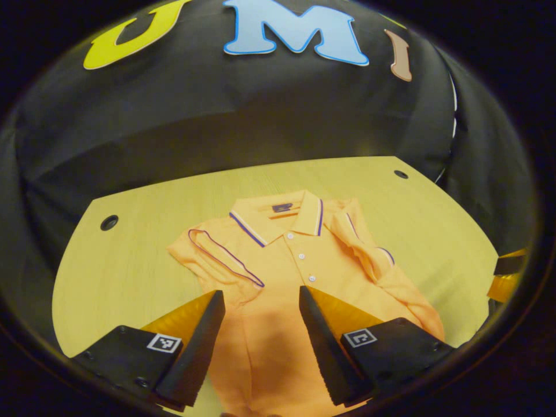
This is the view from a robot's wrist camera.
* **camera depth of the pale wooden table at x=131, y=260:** 9 in
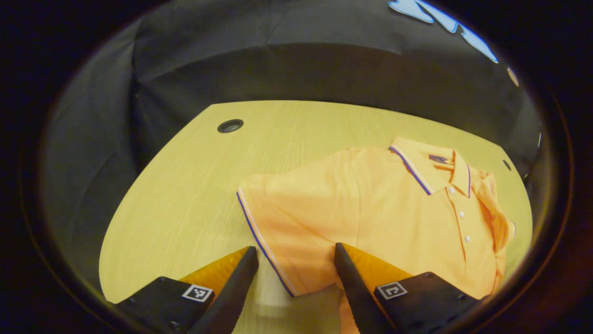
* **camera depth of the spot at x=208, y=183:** 8 in
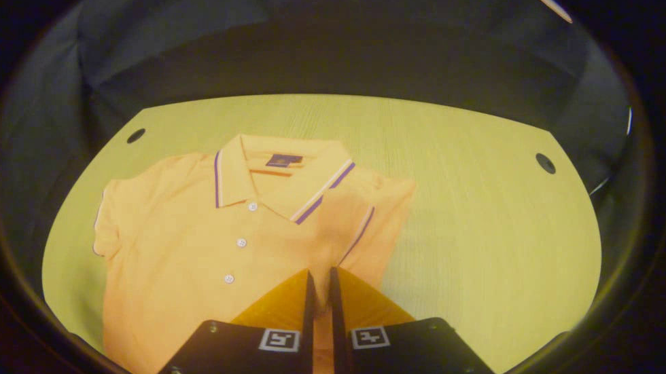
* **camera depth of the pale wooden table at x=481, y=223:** 8 in
